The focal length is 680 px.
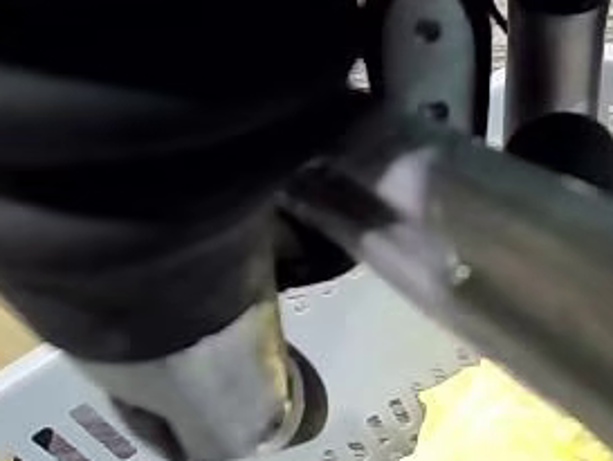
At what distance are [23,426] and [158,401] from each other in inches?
7.66

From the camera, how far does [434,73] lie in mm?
76

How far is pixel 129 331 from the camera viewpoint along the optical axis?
76 mm

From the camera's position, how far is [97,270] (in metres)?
0.072

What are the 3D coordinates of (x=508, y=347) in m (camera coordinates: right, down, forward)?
(0.020, 0.011, 0.063)

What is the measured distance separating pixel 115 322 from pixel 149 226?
0.014 meters

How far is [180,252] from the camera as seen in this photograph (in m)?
0.070

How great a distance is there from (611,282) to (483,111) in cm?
3.5

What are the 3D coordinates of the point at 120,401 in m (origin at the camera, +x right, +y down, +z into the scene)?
(-0.022, 0.021, 0.087)

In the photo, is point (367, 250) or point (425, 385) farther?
point (425, 385)

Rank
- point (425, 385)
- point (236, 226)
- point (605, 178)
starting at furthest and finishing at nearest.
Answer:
point (425, 385) > point (605, 178) > point (236, 226)

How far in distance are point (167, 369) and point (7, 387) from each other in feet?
0.642

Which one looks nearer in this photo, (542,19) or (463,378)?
(542,19)

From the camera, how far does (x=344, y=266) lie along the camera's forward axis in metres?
0.093

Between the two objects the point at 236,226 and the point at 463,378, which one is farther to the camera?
the point at 463,378

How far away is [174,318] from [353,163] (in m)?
0.025

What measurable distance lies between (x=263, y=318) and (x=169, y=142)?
0.026 m

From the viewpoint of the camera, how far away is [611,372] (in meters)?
0.057

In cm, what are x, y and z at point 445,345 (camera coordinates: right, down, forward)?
(6.3, 5.2, 30.2)

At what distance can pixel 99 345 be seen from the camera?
0.078 m

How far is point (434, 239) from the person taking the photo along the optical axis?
6.7 centimetres

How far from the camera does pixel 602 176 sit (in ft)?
0.318

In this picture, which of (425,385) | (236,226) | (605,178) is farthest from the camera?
(425,385)
